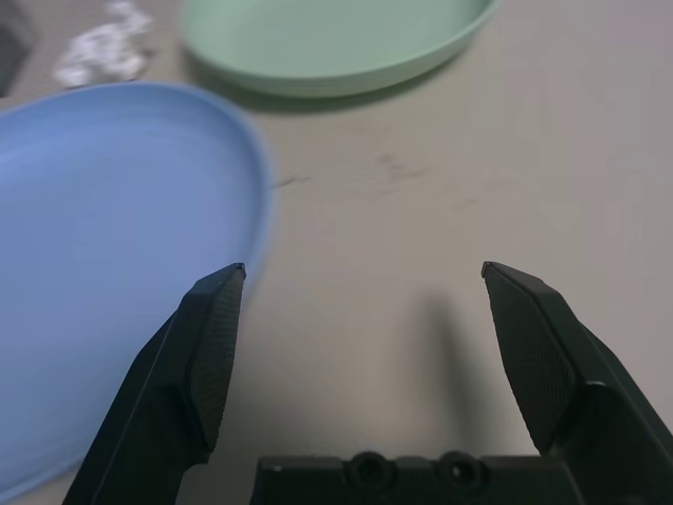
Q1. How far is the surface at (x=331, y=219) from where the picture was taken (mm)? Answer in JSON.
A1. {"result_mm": 196}

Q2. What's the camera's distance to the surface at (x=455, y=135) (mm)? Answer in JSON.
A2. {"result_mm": 217}

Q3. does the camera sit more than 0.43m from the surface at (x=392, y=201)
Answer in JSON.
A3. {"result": false}

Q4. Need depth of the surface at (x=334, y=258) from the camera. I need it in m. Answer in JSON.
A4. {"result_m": 0.184}

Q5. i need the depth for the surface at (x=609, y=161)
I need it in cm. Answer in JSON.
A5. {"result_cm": 19.5}

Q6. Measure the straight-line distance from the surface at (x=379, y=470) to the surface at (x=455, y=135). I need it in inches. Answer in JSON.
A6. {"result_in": 7.5}

